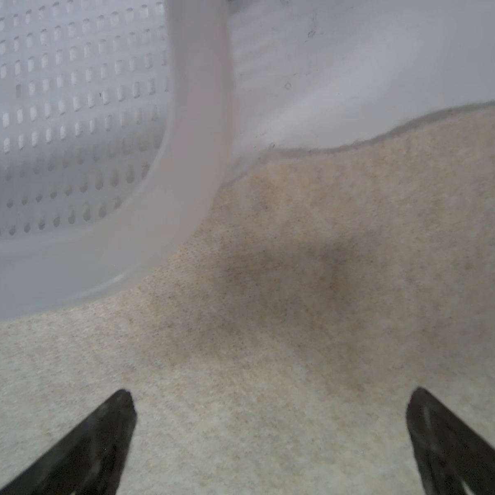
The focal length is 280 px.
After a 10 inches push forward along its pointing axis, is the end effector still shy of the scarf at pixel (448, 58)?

no

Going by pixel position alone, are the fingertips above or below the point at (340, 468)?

above

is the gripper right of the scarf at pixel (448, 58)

no

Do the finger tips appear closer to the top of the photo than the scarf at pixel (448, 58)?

no

